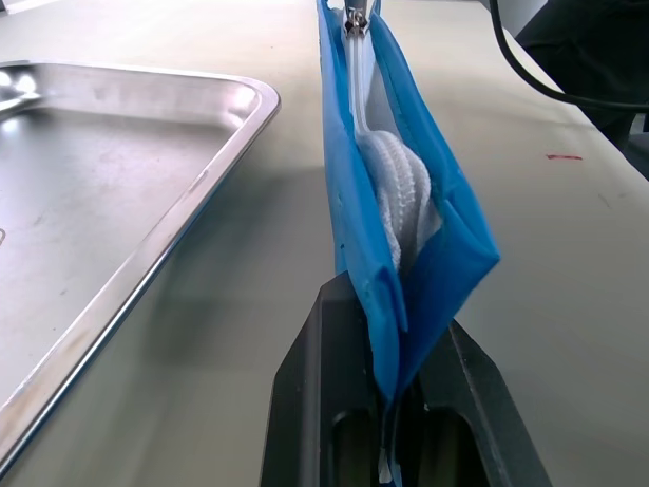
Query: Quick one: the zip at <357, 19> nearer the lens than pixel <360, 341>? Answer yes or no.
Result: No
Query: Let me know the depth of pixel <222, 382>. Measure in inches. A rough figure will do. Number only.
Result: 5
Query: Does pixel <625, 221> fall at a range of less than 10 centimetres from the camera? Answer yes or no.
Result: No
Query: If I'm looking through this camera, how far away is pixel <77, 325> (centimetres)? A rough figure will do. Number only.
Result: 11
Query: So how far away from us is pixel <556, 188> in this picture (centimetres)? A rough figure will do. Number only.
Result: 21
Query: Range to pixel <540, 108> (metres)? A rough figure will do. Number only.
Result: 0.29
